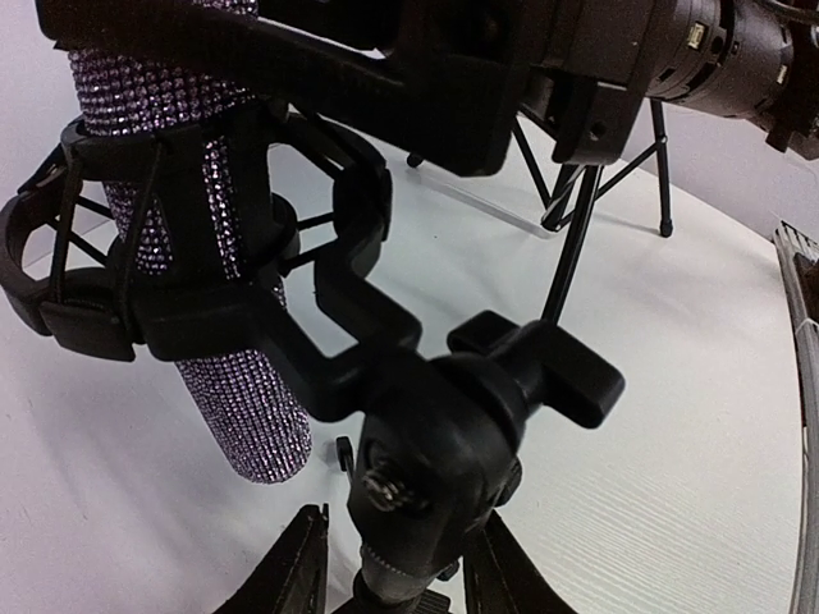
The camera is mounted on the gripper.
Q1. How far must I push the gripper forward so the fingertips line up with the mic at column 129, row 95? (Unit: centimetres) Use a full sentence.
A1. Ignoring sideways offset, the mic at column 129, row 95 is ahead of the fingertips along the gripper's pointing direction by 2.1 centimetres.

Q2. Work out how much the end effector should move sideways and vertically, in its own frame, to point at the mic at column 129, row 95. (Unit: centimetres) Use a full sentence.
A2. Move the gripper 5.5 centimetres to the left and 9.5 centimetres up.

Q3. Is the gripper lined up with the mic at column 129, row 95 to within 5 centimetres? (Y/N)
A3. N

